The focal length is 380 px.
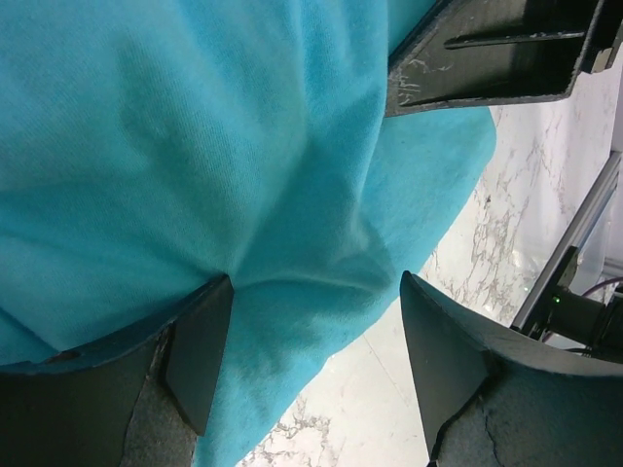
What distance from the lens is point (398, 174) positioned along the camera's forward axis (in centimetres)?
16.7

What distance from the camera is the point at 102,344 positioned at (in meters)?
0.081

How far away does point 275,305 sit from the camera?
145 millimetres

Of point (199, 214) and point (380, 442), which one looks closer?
point (199, 214)

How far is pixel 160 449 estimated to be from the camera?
84mm

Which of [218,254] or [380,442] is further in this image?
[380,442]

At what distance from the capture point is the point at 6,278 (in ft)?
0.303

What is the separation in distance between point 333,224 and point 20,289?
0.313 ft

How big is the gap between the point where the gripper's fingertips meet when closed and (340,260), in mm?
14

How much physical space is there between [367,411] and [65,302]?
234 mm

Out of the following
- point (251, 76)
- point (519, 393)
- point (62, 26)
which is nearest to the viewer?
point (519, 393)

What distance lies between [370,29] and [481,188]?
0.693ft

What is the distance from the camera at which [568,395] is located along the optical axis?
0.049m

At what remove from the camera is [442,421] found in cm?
10.0

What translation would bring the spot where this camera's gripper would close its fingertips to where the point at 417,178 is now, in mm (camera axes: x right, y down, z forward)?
(47, -44, 24)

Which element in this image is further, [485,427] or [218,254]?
[218,254]

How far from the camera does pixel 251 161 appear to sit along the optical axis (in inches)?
4.85

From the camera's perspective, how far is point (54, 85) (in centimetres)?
8.6

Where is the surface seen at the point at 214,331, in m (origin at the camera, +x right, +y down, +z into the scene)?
(-0.034, 0.032, 0.126)

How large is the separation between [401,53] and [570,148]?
40.3cm

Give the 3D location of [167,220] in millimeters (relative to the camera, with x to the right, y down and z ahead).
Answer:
(-44, -4, 112)

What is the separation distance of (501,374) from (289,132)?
9.8cm

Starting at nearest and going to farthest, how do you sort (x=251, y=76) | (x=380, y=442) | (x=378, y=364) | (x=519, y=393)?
(x=519, y=393)
(x=251, y=76)
(x=378, y=364)
(x=380, y=442)

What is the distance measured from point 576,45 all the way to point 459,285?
0.734 ft

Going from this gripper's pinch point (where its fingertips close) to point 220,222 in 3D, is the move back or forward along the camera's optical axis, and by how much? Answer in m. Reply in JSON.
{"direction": "back", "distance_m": 0.025}

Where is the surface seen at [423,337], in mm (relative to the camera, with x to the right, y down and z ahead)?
(33, 31, 117)

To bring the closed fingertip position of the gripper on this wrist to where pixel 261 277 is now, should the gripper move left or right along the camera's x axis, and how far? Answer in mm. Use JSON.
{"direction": "left", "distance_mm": 19}
